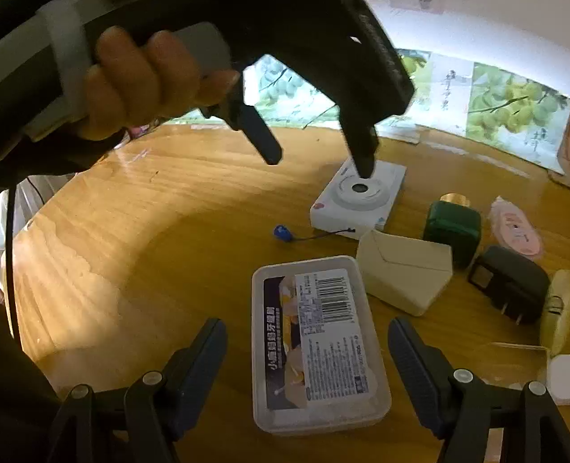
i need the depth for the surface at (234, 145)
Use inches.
14.0 in
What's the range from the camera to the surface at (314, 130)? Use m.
0.351 m
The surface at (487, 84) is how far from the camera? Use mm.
258 mm
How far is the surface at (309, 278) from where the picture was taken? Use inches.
5.7 in
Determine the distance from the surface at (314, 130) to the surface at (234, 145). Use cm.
10.8 cm
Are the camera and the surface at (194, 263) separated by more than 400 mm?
no
